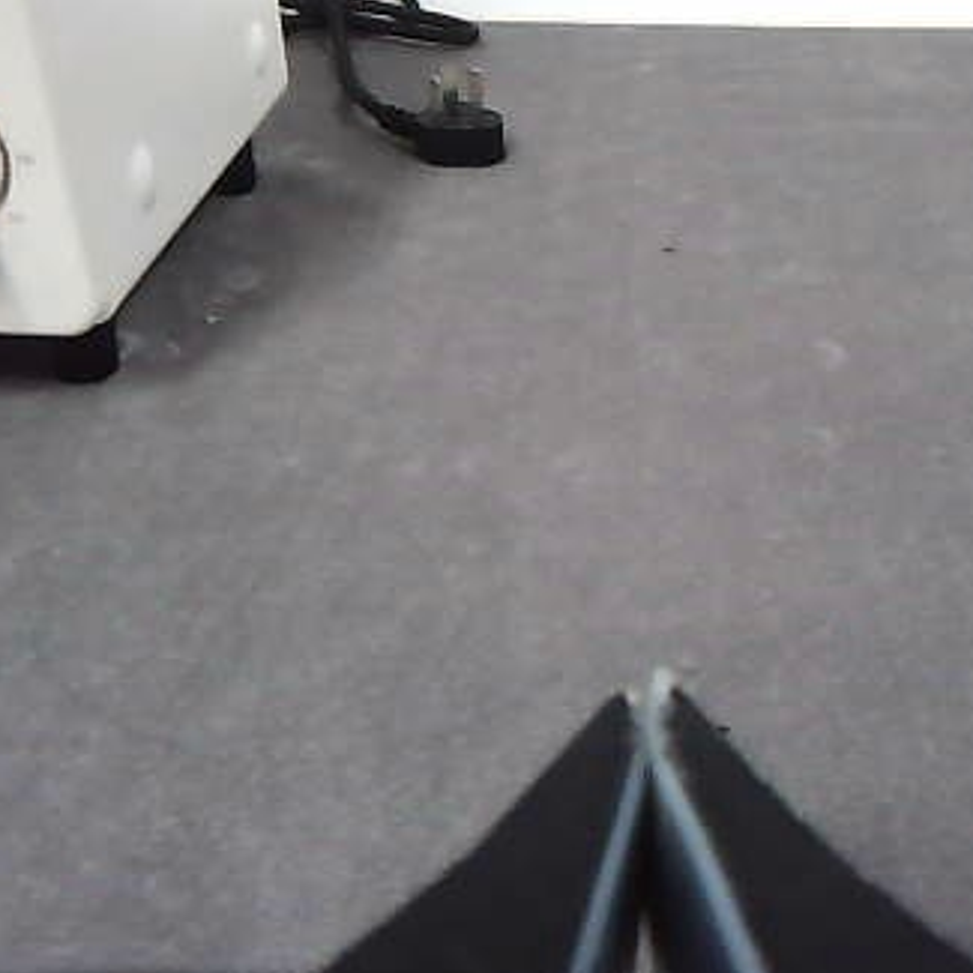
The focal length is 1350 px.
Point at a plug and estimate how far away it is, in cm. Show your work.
Position in the image: (459, 130)
Endpoints: (414, 116), (501, 116)
Size in the image = 501 − 414 = 87 px
Real size ≈ 3.6 cm
Depth = focal length × real size ÷ size in the image = 1350 × 3.6 ÷ 87 = 55.9 cm
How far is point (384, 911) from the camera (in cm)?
25.0
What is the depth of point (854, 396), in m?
0.410
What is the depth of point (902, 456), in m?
0.382
